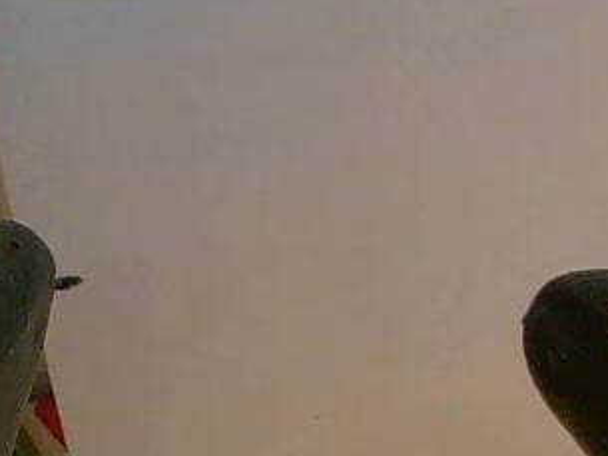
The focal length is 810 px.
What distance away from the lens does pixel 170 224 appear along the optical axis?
558 mm

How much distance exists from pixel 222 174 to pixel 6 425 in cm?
45.1

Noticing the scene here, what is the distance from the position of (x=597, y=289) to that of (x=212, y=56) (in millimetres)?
402

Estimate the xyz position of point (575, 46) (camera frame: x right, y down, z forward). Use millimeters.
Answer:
(154, -104, 474)

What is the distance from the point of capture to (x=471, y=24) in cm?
46.3

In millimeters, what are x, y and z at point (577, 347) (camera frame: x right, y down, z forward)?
(31, 14, 96)

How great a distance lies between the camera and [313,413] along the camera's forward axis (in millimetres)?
724

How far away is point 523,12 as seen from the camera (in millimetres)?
459

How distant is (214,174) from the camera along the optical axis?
53.0 cm

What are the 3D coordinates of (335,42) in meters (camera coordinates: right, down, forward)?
(0.018, -0.106, 0.467)

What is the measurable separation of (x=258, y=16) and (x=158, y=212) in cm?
16.2

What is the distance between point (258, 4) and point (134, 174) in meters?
0.147

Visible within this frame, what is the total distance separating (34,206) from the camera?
0.545 m

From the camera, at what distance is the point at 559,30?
0.467 metres

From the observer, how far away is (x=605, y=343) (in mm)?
90

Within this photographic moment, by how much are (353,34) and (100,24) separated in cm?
14.5

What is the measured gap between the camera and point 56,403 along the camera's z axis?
719mm
